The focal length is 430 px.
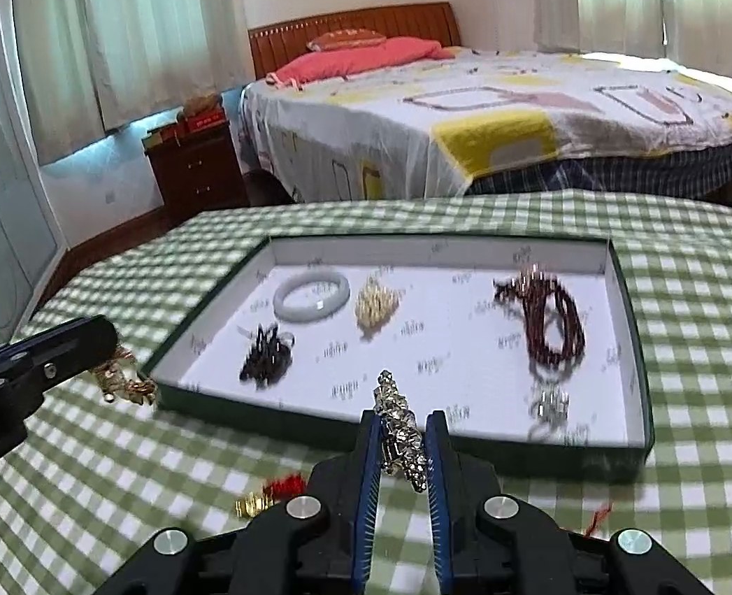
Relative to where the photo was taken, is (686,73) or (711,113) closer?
(711,113)

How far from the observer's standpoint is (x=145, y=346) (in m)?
0.379

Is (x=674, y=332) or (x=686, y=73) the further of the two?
(x=686, y=73)

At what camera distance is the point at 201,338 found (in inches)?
13.73

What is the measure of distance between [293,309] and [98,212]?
251.6cm

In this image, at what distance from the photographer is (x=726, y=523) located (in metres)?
0.140

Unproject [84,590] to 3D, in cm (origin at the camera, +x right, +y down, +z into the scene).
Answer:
(-17.8, 17.3, 17.4)

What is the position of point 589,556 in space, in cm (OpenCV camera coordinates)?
(3.8, 4.5, 5.8)

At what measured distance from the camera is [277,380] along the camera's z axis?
30.5cm

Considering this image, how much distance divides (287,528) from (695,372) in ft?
0.939

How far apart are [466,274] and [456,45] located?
282.4cm

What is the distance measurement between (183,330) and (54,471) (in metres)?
0.168

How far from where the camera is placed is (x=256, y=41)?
6.975 ft

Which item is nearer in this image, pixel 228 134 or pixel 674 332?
pixel 674 332

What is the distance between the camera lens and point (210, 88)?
2135 millimetres

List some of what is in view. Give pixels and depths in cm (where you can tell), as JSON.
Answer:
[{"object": "pale jade bangle", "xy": [312, 294]}, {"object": "dark red bead bracelet", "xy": [551, 315]}, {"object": "silver crystal brooch", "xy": [401, 431], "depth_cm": 12.2}, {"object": "red tassel", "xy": [272, 493]}, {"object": "dark beaded knot", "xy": [266, 354], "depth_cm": 30.9}, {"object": "green tray", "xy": [624, 317], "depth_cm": 25.2}]

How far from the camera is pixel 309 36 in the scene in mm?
2231

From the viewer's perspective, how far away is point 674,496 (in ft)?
0.544
